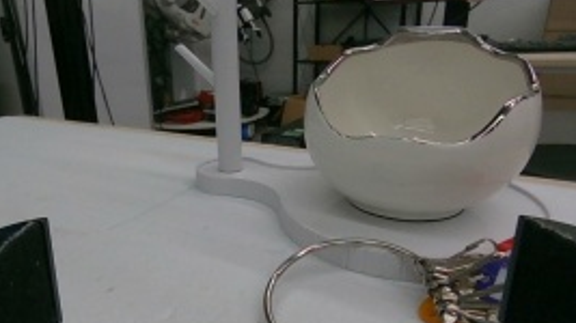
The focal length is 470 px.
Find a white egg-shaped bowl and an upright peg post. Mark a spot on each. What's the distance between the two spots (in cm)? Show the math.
White egg-shaped bowl: at (421, 125), depth ~ 32.9 cm
Upright peg post: at (225, 63), depth ~ 35.0 cm
Difference in the image plane ~ 14.7 cm
Depth difference = 35.0 - 32.9 = 2.1 cm
Total distance = sqrt(difference in the image plane**2 + depth difference**2) = sqrt(14.7**2 + 2.1**2) = 14.8 cm
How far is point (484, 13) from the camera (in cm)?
161.9
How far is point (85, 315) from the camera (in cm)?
23.1
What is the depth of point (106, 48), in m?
1.869
